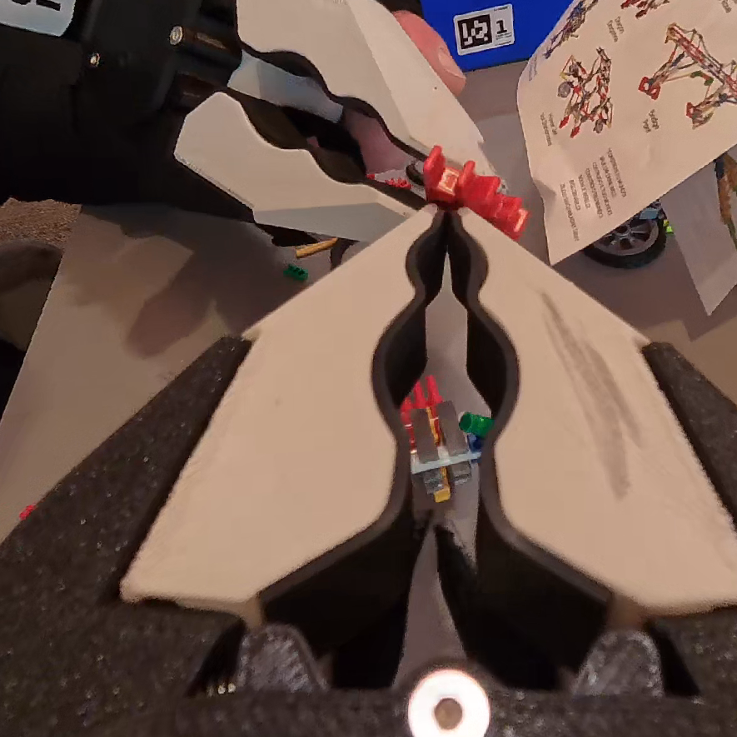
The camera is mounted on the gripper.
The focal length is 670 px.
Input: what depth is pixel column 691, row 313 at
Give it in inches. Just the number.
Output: 12.0
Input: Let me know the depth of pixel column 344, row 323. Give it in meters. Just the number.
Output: 0.100
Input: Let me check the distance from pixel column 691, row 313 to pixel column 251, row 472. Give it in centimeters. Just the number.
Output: 28.4
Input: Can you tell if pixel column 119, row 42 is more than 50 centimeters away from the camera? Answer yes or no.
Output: no
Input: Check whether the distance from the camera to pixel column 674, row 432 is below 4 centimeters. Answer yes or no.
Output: no
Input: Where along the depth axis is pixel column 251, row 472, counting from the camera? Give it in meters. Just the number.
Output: 0.080
